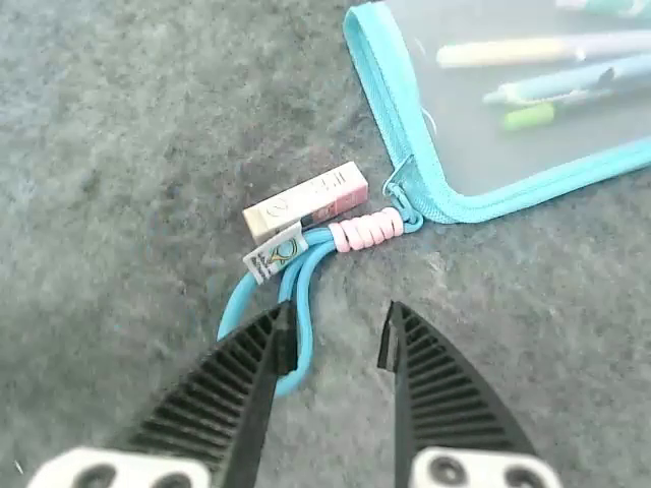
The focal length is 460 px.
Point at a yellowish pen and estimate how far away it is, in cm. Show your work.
Position in the image: (508, 51)
Endpoints: (543, 36), (544, 62)
Size in the image = √((544 - 543)² + (62 - 36)²) = 26 px
Real size ≈ 1.5 cm
Distance from the camera = focal length × real size / size in the image = 460 × 1.5 / 26 = 26.5 cm
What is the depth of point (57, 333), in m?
0.217
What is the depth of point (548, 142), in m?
0.243
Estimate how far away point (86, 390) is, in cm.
21.2
